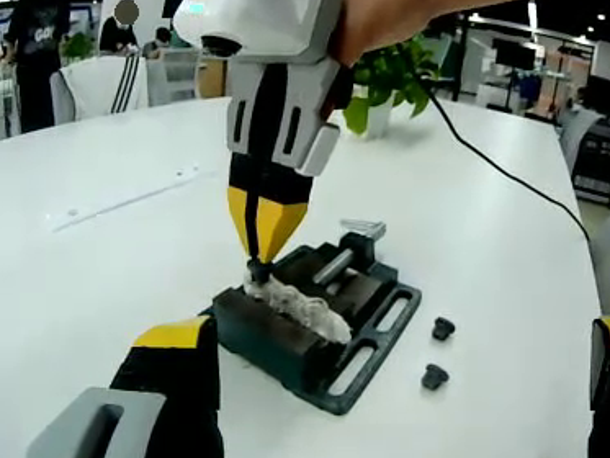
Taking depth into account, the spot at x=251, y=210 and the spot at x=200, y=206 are 25.6 centimeters apart.
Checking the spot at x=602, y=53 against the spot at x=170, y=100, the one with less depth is the spot at x=170, y=100.
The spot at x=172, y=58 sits 254.7 centimeters from the camera.
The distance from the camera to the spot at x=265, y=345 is 22.2 centimeters.
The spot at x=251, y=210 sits 23.2 centimeters from the camera.
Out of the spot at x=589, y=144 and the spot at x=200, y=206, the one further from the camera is the spot at x=589, y=144.
